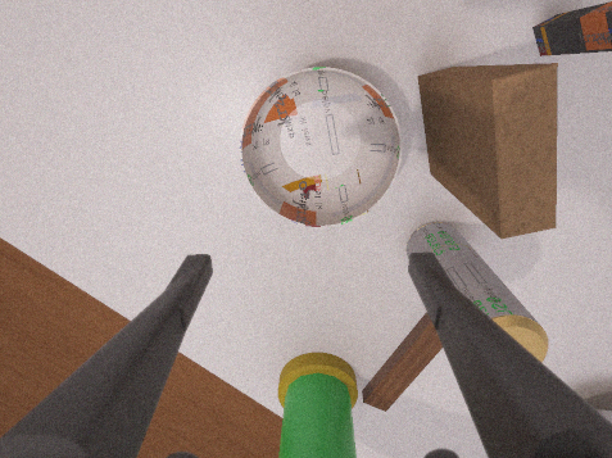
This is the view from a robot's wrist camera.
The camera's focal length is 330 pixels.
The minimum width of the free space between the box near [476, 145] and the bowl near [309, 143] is 0.029 meters.
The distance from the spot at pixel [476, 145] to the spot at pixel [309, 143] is 0.138 meters.
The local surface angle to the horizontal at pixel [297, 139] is 0 deg.
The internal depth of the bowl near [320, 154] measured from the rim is 0.046 meters.
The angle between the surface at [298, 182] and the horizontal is 40 deg.
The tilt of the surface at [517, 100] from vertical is 90 deg.
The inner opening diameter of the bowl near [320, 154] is 0.115 meters.
